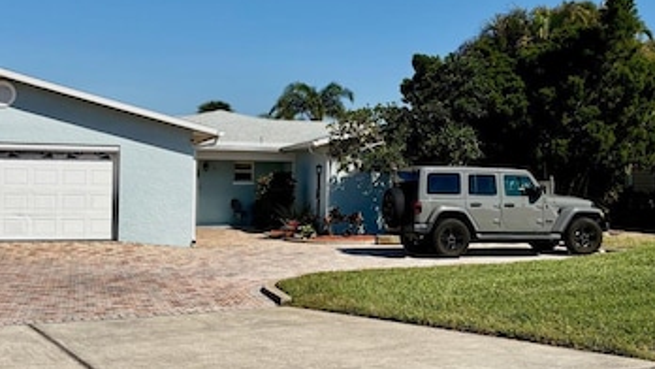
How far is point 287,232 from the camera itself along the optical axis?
890 inches

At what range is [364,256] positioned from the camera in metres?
17.5

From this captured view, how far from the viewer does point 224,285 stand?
13120 millimetres

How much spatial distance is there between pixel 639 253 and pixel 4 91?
44.9 ft

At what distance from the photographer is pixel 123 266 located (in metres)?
15.7

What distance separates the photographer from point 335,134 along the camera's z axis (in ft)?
76.1

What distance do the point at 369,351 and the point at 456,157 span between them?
1471cm

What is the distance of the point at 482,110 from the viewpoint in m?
23.4

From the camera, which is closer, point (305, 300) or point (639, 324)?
point (639, 324)

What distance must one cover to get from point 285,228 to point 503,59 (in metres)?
8.05

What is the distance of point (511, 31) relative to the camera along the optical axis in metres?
28.6

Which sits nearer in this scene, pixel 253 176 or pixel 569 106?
pixel 569 106

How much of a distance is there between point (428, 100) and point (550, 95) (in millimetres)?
3282

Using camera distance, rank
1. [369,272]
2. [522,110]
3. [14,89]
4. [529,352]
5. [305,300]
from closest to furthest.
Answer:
[529,352]
[305,300]
[369,272]
[14,89]
[522,110]

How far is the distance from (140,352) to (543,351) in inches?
146

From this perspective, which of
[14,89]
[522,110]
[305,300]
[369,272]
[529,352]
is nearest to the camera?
[529,352]

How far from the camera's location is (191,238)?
803 inches

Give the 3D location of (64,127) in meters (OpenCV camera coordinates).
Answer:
(-5.90, -1.30, 19.87)

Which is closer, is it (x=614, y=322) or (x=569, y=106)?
(x=614, y=322)

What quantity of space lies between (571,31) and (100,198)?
42.9 feet

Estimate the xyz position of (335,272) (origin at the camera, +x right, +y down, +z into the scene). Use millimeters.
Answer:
(140, 1369, 13633)

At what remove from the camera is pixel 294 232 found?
22483mm

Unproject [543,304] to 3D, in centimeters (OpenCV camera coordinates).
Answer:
(253, 140, 1008)
